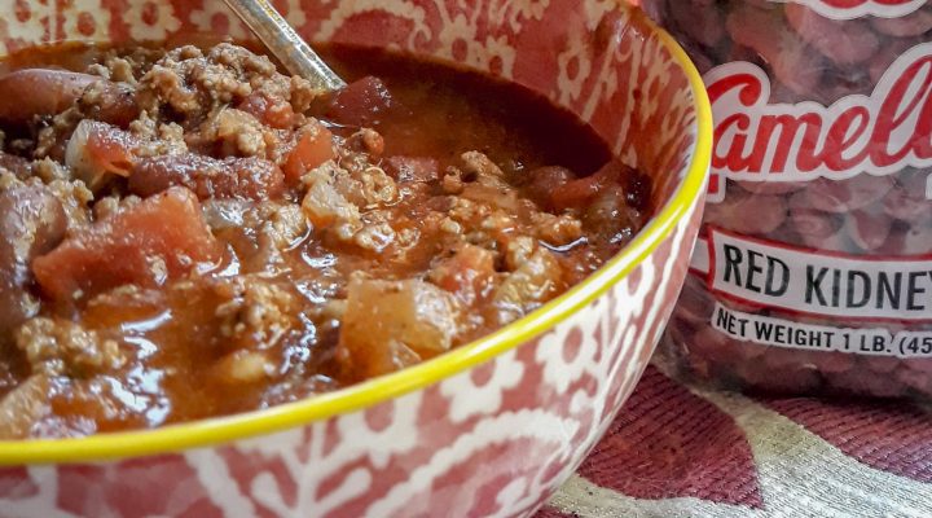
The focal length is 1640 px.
the tomato chunk at pixel (131, 249) tip-to-tip length ... 24 mm
camera-to-tomato chunk at pixel (131, 249) distance ... 221 mm
